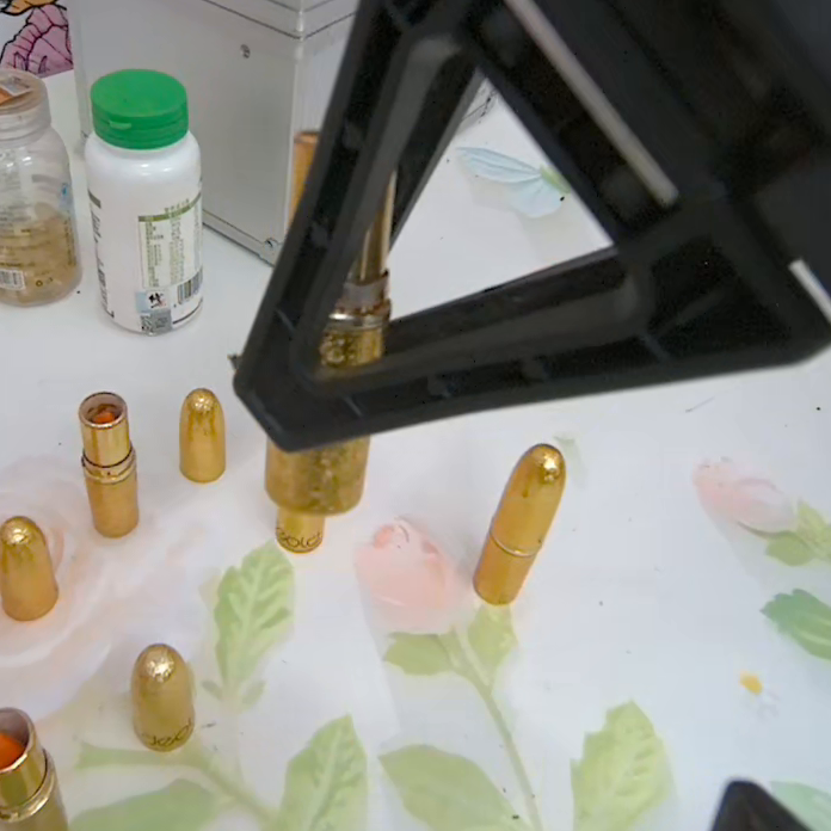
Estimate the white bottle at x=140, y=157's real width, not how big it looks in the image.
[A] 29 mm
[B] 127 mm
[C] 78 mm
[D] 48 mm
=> D
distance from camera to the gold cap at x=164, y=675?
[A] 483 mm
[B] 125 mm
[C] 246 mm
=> C
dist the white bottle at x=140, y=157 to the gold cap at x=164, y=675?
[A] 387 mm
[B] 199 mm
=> B
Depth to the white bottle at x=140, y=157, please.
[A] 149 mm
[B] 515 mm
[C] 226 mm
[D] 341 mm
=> D
